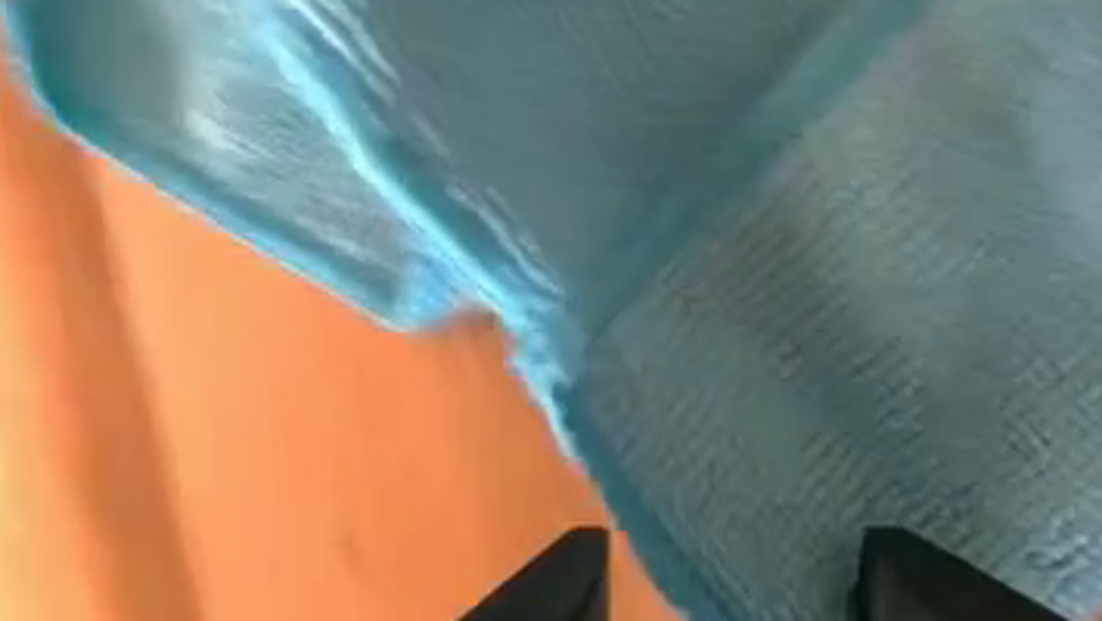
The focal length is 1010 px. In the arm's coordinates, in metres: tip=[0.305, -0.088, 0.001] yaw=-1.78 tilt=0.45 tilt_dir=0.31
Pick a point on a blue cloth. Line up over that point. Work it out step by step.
Blue cloth: at (1001, 175)
Going straight down, the gripper lands at: (760, 571)
Offset right in the picture ≈ 0.028 m
Offset up in the picture ≈ 0.044 m
Picture right, in the arm's axes = (cos(yaw), sin(yaw)) = (cos(-1.78), sin(-1.78)) = (-0.208, -0.978)
Picture up, in the arm's axes = (-sin(yaw), cos(yaw)) = (0.978, -0.208)
Move = offset right × picture right + offset up × picture up = 0.028 × (-0.208, -0.978) + 0.044 × (0.978, -0.208) = (0.037, -0.037) m
Target = tip + move = (0.305, -0.088) + (0.037, -0.037) = (0.342, -0.125) m
Length of the move = √(0.037² + (-0.037)²) = 0.052 m
Lined up before the move (within 0.02 m)? 0.052 ≥ 0.02, so no
